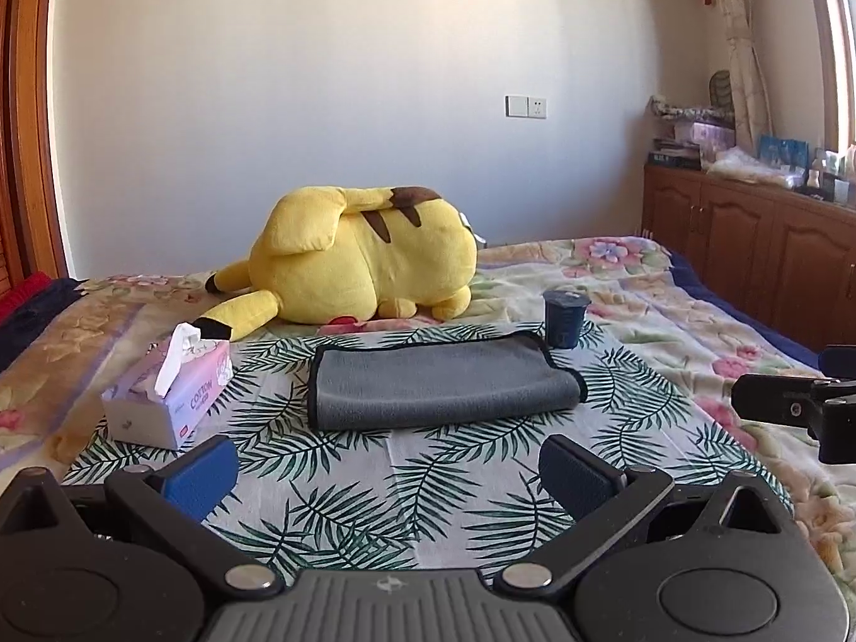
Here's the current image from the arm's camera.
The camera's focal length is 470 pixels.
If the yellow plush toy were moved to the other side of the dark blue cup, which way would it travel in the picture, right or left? right
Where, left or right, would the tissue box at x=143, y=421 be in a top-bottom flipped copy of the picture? left
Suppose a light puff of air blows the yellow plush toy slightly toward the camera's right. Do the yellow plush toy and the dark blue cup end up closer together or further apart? closer together
